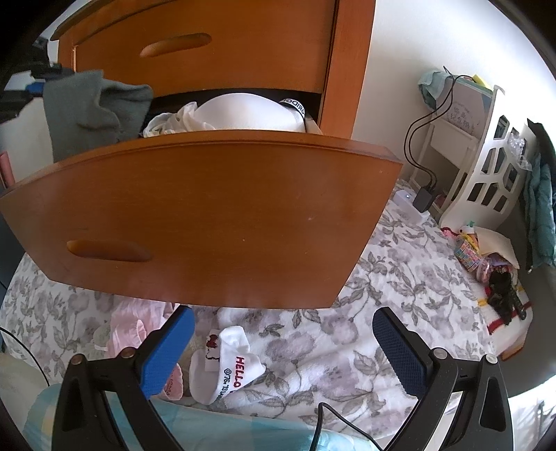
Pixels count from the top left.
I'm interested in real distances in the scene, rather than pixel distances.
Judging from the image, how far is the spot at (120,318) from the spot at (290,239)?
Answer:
0.233m
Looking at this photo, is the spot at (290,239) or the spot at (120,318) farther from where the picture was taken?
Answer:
the spot at (120,318)
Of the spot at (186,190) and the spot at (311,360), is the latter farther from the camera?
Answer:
yes
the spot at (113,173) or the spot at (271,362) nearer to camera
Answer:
the spot at (113,173)
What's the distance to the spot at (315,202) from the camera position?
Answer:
0.101m
